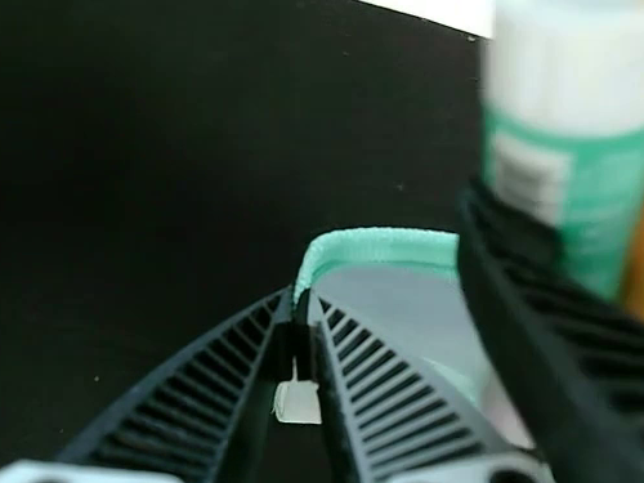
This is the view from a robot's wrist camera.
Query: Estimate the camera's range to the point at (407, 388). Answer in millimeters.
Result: That's 94 mm.
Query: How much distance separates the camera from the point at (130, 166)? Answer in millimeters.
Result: Close to 300 mm.
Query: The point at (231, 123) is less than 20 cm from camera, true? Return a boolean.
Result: false
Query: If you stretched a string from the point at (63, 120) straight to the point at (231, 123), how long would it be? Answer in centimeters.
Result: roughly 8.4 cm
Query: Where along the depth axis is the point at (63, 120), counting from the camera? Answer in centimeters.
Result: Approximately 30.1 cm.
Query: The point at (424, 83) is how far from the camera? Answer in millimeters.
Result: About 329 mm from the camera.
